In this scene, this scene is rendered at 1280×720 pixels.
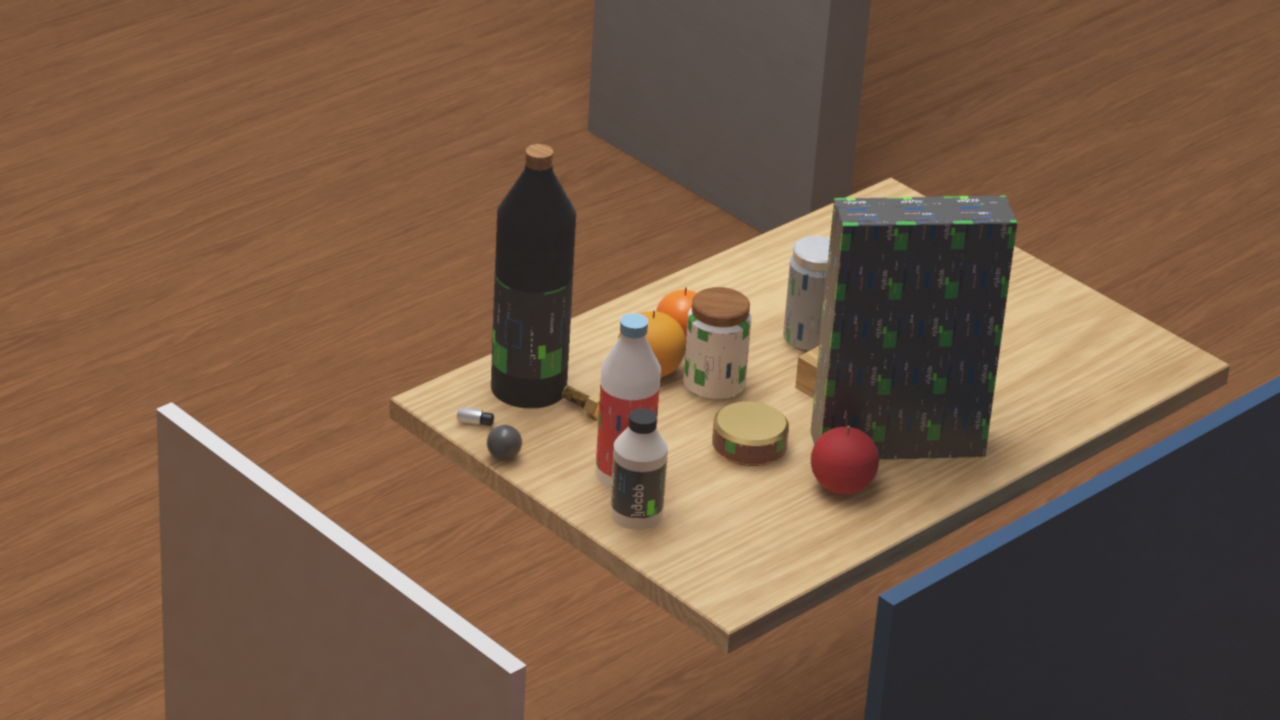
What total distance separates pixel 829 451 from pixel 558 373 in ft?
1.111

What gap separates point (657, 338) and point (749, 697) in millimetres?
796

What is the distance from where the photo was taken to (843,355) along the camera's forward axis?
3631 mm

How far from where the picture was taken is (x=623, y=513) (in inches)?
140.62

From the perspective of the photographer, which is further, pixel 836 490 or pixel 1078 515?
pixel 836 490

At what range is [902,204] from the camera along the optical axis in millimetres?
3583

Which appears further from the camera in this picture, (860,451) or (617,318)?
(617,318)

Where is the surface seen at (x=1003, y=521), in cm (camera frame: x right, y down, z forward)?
(52.4, 23.3, 478.2)

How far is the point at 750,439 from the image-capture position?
3673 mm

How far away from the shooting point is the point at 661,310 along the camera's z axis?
3.866m

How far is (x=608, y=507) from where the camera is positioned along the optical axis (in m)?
3.610

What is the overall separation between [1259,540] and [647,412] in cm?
70.9

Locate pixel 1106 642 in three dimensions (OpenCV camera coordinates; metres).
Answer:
(0.498, 0.301, 3.538)

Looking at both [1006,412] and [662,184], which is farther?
[662,184]

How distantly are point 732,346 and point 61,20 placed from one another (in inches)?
98.65

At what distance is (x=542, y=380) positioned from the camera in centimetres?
374.5

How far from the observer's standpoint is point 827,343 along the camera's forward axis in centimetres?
364.1
